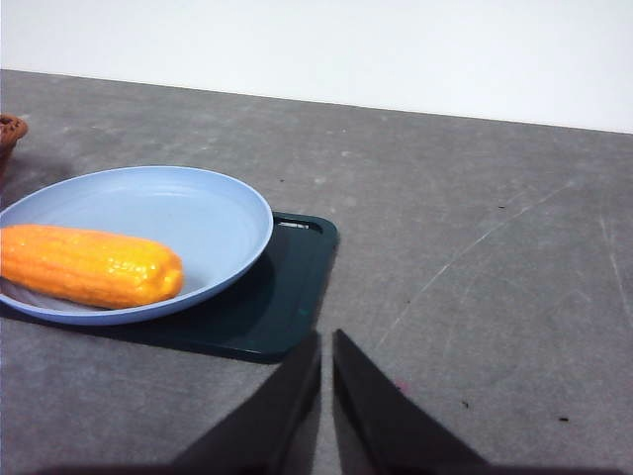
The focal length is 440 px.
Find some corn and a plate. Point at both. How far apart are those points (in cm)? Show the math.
Corn: at (82, 266), depth ~ 26.7 cm
Plate: at (208, 215), depth ~ 39.0 cm
Gap across the image ~ 5.6 cm
Depth gap = 39.0 - 26.7 = 12.3 cm
Straight-line distance = sqrt(gap across the image**2 + depth gap**2) = sqrt(5.6**2 + 12.3**2) = 13.5 cm
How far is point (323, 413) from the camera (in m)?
0.24
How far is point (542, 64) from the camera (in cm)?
64.3
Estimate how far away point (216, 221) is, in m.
0.38
